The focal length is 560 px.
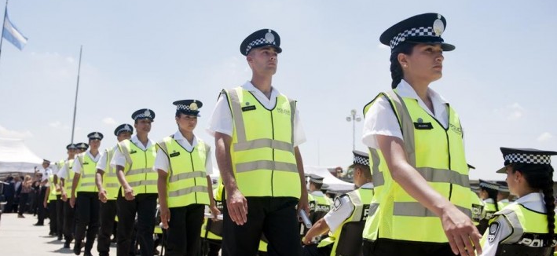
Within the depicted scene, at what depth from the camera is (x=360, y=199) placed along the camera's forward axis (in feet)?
17.2

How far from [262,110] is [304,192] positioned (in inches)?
33.4

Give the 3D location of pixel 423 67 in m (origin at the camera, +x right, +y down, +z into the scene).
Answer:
(0.79, -0.33, 3.04)

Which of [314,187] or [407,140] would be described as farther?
[314,187]

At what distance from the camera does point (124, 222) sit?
25.7ft

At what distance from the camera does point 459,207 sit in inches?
113

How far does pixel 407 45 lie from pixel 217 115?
71.6 inches

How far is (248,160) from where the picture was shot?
170 inches

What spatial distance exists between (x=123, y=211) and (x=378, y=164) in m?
5.67

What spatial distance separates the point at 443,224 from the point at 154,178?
20.7 ft

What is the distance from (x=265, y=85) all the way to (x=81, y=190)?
25.4ft

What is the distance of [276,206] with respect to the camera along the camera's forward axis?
13.9 ft

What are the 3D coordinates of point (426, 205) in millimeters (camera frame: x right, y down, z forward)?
(609, 317, 2286)

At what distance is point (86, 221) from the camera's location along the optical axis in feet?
35.4

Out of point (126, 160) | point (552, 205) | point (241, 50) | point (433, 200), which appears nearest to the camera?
point (433, 200)

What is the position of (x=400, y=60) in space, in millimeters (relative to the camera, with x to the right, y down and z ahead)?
(687, -383, 3149)

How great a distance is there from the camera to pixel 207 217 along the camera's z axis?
739cm

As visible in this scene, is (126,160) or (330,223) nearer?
(330,223)

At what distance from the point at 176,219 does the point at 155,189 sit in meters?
1.47

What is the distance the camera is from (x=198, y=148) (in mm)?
7038

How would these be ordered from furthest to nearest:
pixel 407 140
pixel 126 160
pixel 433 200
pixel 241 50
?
1. pixel 126 160
2. pixel 241 50
3. pixel 407 140
4. pixel 433 200

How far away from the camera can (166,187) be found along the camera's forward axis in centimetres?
665

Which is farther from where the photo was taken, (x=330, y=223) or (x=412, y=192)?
(x=330, y=223)
